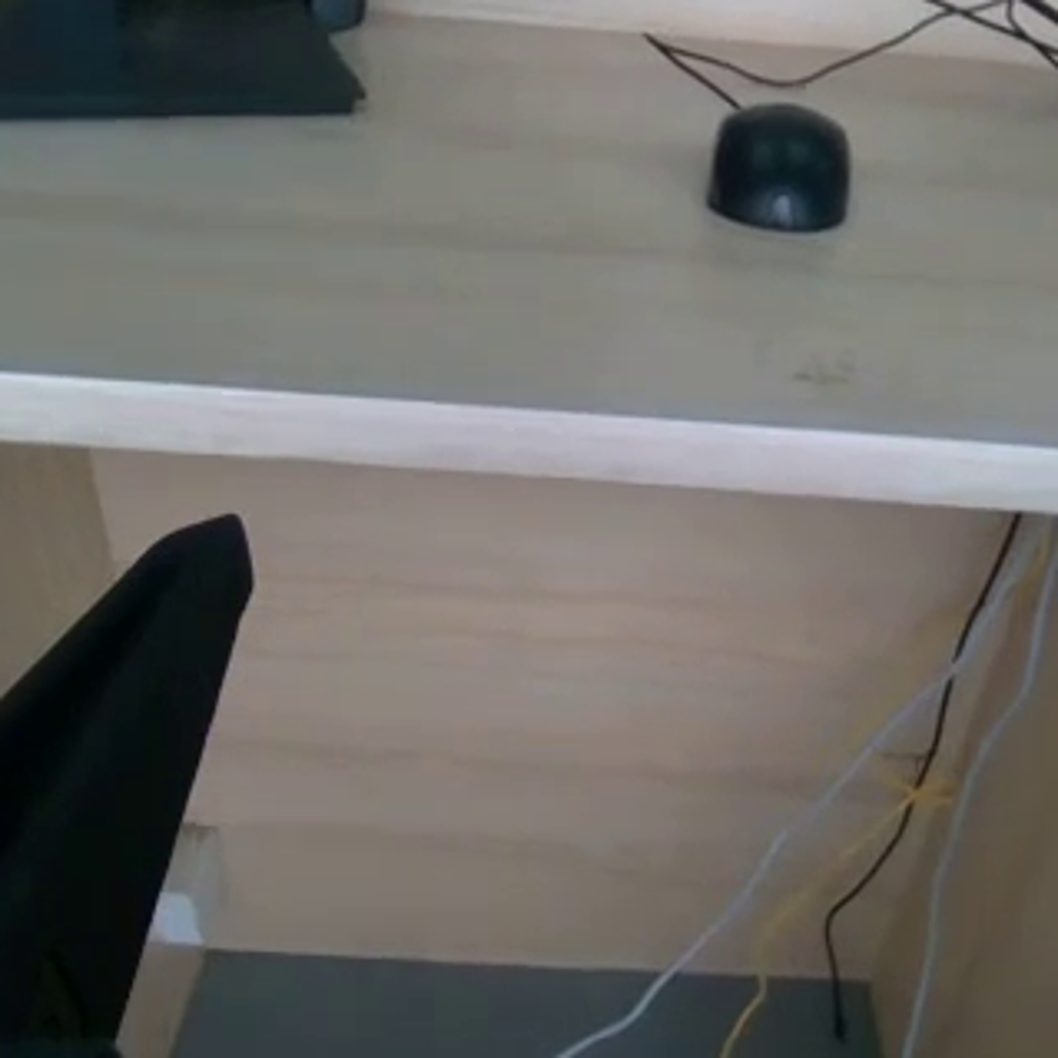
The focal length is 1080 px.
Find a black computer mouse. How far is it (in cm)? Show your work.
Position in the image: (781, 160)
Edges: (714, 167), (847, 167)
Size in pixels = 847 - 714 = 133 px
True size ~ 4.6 cm
Depth = focal length * true size / size in pixels = 1080 * 4.6 / 133 = 37.4 cm
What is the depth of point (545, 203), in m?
0.376
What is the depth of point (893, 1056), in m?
1.066
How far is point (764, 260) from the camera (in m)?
0.351
